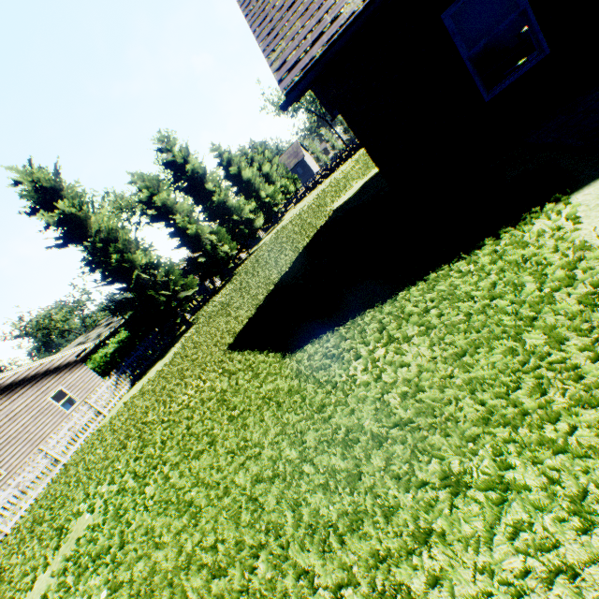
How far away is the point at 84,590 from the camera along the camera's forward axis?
4.12m

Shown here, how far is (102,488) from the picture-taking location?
6863 mm

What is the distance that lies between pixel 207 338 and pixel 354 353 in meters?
8.33

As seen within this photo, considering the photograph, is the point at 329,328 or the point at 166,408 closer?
the point at 329,328

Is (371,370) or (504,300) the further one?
(371,370)

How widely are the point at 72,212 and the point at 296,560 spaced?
1905 cm

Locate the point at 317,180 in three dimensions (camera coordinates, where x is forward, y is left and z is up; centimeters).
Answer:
(3984, -243, 1588)

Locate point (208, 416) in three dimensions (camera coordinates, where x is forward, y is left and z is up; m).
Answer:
(5.60, 1.71, -2.18)

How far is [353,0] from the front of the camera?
5070 mm

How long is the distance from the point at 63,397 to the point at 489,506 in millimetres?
30585

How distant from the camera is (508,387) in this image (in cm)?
221

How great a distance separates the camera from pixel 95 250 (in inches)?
694

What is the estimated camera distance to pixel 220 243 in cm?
2486

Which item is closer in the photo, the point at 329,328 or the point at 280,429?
the point at 280,429

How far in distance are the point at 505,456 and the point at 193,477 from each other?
13.4 feet

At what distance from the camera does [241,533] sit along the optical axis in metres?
2.99

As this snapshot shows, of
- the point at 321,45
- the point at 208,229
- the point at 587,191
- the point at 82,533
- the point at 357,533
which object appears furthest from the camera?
the point at 208,229

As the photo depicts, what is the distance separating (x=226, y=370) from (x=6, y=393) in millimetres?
19529

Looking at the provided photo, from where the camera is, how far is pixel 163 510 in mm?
4238

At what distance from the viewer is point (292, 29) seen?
6.04 meters

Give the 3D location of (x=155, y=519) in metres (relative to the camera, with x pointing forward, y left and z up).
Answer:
(4.22, 2.03, -3.11)

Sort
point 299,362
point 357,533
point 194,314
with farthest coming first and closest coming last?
point 194,314 → point 299,362 → point 357,533

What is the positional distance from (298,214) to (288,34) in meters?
21.9
